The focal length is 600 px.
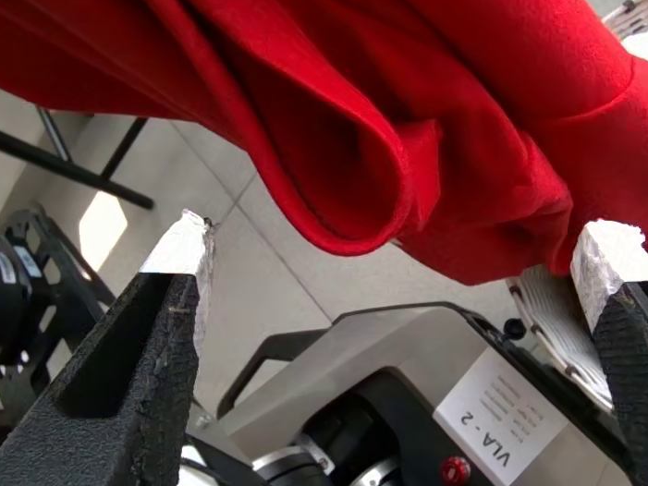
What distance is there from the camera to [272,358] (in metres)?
0.802

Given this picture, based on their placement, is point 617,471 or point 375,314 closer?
point 617,471

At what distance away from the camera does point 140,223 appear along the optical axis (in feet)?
4.659

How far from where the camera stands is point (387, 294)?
978mm

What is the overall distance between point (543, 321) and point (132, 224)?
3.781ft

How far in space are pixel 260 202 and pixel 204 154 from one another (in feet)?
0.704

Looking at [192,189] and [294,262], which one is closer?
[294,262]

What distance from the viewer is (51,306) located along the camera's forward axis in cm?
54.4

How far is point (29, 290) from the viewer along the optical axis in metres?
0.535

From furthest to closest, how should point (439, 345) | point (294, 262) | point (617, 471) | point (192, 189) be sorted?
point (192, 189) → point (294, 262) → point (439, 345) → point (617, 471)

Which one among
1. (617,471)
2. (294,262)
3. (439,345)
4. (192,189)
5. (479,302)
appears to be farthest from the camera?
(192,189)

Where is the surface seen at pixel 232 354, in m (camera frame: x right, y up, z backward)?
(-0.177, -0.217, -1.170)

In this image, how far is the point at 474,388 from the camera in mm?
593

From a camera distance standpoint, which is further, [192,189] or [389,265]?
[192,189]

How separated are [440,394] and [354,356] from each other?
11.7 cm

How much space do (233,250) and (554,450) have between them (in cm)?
80.2

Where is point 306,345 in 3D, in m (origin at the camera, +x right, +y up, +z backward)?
(-0.021, -0.131, -0.767)

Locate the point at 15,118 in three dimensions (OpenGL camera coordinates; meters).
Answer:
(-0.775, 0.313, -1.538)

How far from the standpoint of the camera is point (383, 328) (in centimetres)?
67.4

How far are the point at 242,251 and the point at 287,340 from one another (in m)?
0.439

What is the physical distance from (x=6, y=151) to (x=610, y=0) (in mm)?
1061

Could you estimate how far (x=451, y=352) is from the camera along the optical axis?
2.016 feet

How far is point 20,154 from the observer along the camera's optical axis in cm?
116.2
